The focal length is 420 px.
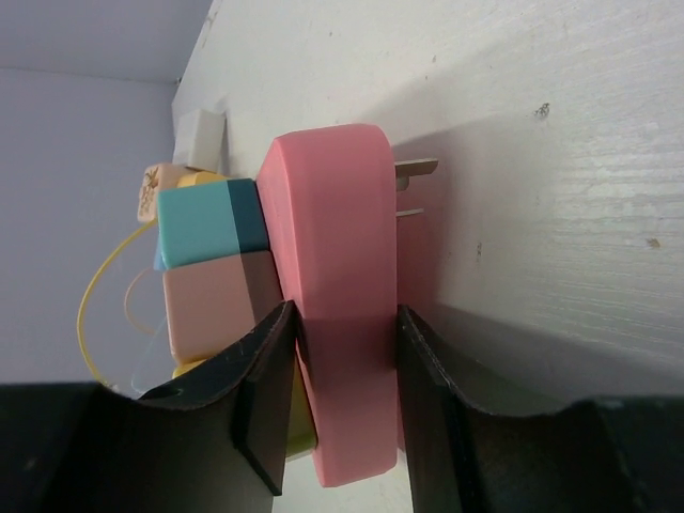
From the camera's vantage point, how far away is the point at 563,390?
0.347ft

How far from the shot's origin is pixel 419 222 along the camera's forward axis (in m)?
0.151

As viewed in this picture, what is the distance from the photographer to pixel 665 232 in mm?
82

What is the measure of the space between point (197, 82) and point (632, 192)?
21.56 inches

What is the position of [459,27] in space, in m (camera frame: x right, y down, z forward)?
(0.032, -0.071, 0.124)

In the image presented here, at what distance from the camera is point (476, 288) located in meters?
0.129

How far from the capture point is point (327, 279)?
0.123m

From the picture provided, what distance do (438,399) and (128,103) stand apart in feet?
2.935

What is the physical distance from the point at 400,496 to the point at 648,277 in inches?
5.72

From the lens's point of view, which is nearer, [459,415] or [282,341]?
[459,415]

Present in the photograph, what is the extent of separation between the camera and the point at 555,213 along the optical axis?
0.103 meters

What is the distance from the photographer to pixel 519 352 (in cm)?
11.7

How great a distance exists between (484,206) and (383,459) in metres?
0.099

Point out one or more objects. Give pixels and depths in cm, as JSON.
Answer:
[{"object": "pink socket", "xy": [326, 193], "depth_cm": 11.2}, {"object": "teal plug", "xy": [208, 220], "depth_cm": 18.0}, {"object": "pale pink plug", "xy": [214, 304], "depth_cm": 16.5}]

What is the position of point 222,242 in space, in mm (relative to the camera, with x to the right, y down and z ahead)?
(-54, -9, 177)

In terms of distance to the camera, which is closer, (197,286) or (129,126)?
(197,286)

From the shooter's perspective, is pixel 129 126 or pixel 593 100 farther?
pixel 129 126

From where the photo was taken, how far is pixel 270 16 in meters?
0.265
